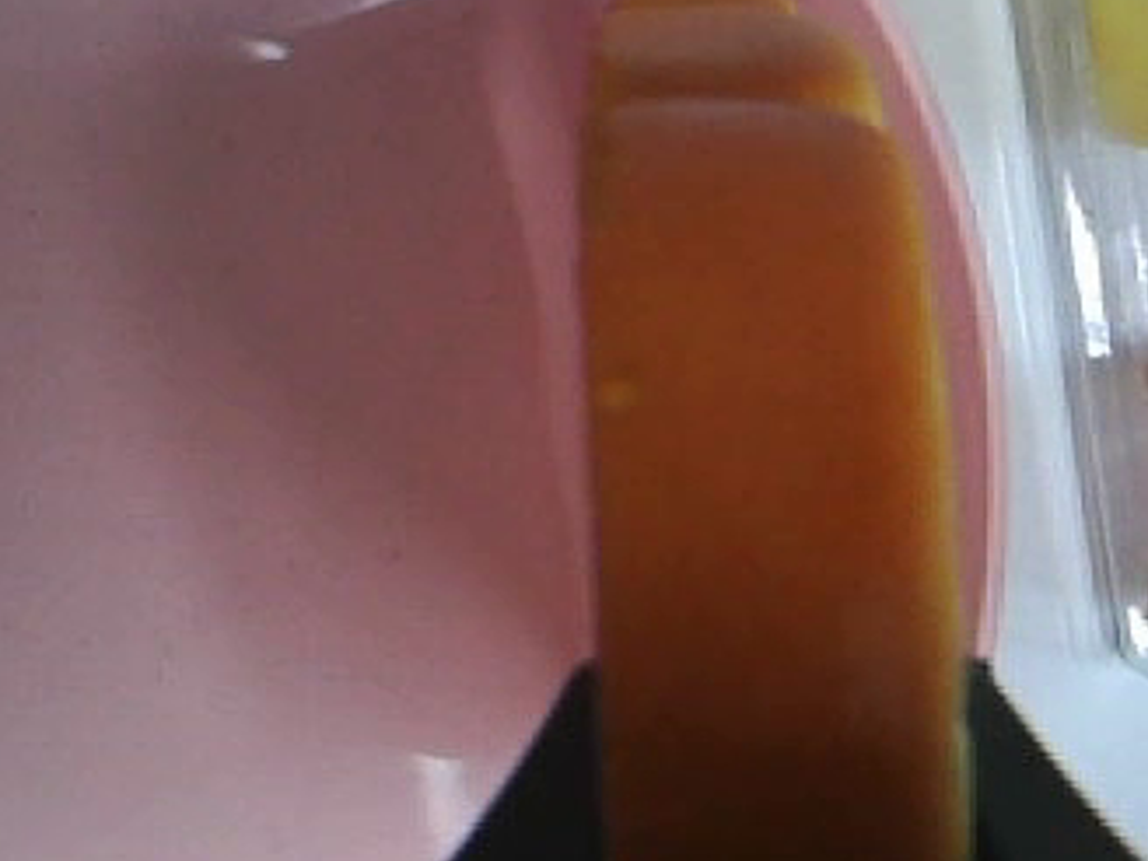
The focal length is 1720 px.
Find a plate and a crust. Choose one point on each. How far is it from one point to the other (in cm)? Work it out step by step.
Plate: pixel (75, 446), depth ≈ 18.0 cm
Crust: pixel (764, 621), depth ≈ 7.9 cm
Difference in the image plane ≈ 7.1 cm
Depth difference = 18.0 - 7.9 = 10.1 cm
Total distance = √(difference in the image plane² + depth difference²) = √(7.1² + 10.1²) = 12.3 cm
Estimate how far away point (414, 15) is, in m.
0.199
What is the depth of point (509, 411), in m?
0.212
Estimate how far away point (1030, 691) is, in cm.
29.2
